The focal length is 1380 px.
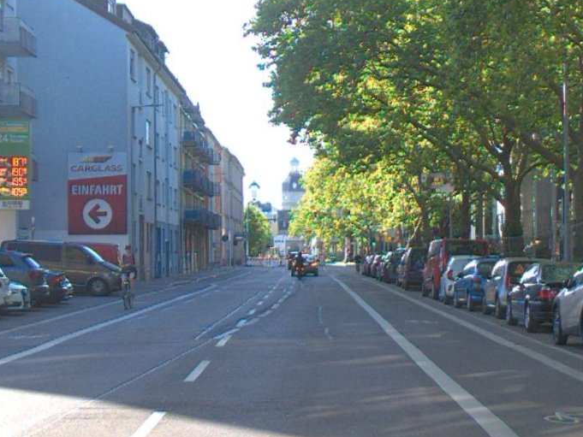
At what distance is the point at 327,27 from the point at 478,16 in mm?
14915

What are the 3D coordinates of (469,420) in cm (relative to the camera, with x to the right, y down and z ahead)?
(168, 181, 1292)

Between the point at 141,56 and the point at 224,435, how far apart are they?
2668 inches

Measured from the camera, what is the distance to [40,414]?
13561 mm

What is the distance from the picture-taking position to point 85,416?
13277 millimetres

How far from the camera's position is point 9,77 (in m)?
66.8

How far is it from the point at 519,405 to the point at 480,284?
23.9 metres

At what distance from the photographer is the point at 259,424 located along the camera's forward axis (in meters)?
12.6

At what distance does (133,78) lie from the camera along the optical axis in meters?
74.5

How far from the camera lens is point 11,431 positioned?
481 inches

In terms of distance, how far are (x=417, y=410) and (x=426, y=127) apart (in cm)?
5089

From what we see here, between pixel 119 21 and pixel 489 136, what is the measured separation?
20.3m

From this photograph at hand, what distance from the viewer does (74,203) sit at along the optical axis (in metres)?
71.3

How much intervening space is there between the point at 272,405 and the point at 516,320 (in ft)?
57.3

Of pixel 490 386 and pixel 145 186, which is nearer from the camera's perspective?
pixel 490 386

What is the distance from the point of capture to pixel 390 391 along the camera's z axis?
1548cm

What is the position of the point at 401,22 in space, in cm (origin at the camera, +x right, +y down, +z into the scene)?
(351, -589, 4382)

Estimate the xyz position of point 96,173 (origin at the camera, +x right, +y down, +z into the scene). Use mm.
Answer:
(-9972, -2200, 71279)

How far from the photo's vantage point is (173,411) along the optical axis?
13.7m
